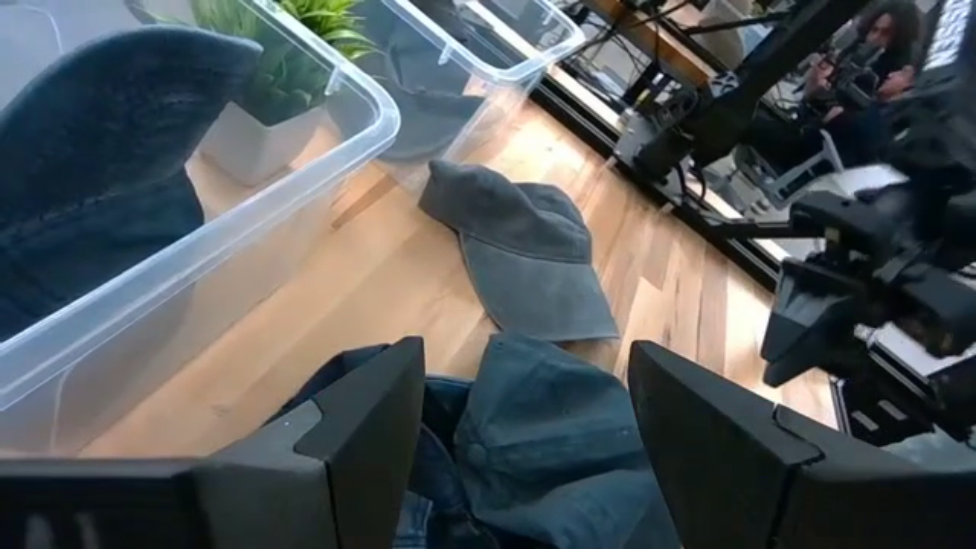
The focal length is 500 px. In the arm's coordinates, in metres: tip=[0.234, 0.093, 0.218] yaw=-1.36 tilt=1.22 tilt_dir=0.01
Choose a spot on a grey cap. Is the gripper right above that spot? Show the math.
Grey cap: at (525, 250)
Going straight down, the gripper lands: below the image
Offset right in the image ≈ 0.107 m
Offset up in the image ≈ 0.272 m
Image right, in the arm's axes = (cos(yaw), sin(yaw)) = (cos(-1.36), sin(-1.36)) = (0.209, -0.978)
Image up, in the arm's axes = (-sin(yaw), cos(yaw)) = (0.978, 0.209)
Move = offset right · image right + offset up · image up = 0.107 · (0.209, -0.978) + 0.272 · (0.978, 0.209) = (0.288, -0.048) m
Target = tip + move = (0.234, 0.093) + (0.288, -0.048) = (0.522, 0.045) m
Distance to move = √(0.288² + (-0.048)²) = 0.292 m
Lined up (within 0.02 m)? 0.292 ≥ 0.02, so no
